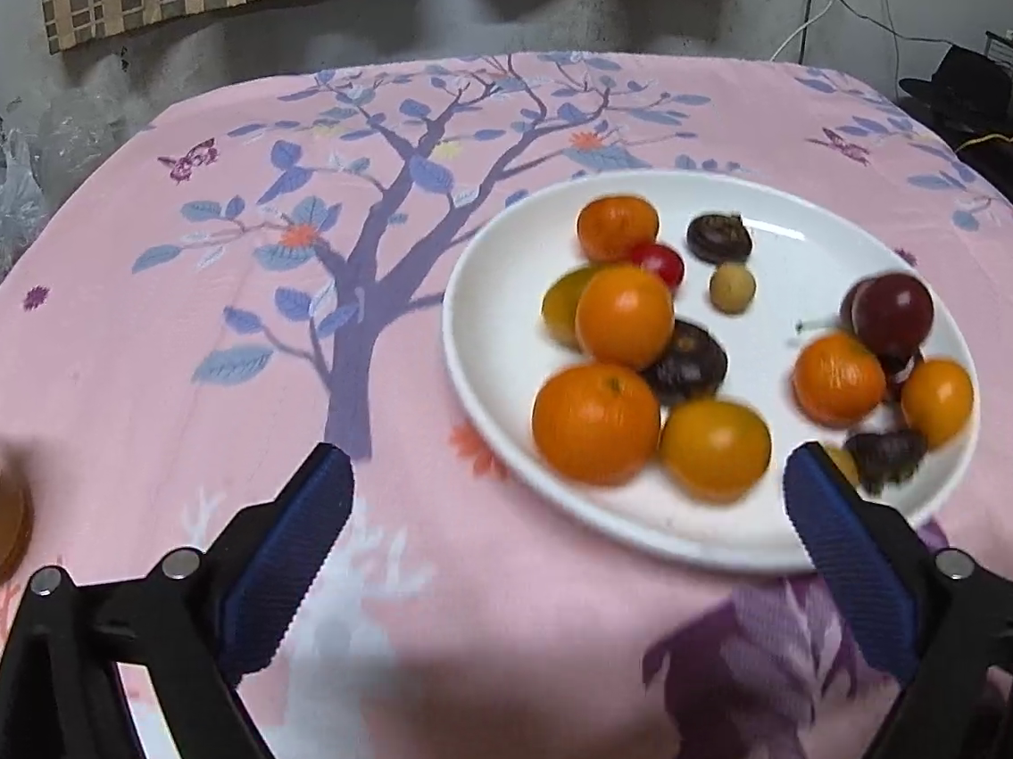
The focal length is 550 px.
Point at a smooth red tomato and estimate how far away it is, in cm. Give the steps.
Position in the image: (666, 258)
Endpoints: (636, 245), (683, 277)
Apparent span = √((683 - 636)² + (277 - 245)²) = 57 px
True span ≈ 2.8 cm
Depth = focal length · true span / apparent span = 550 · 2.8 / 57 = 27.0 cm
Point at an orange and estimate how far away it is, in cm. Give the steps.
Position in the image: (597, 415)
Endpoints: (532, 416), (659, 432)
Apparent span = √((659 - 532)² + (432 - 416)²) = 128 px
True span ≈ 4.4 cm
Depth = focal length · true span / apparent span = 550 · 4.4 / 128 = 18.9 cm
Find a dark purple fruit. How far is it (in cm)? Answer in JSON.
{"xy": [894, 302], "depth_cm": 20.2}
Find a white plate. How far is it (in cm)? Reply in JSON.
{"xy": [809, 254], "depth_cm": 31.0}
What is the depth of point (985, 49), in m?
1.023
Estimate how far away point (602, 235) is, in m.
0.280
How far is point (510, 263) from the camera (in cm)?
27.5
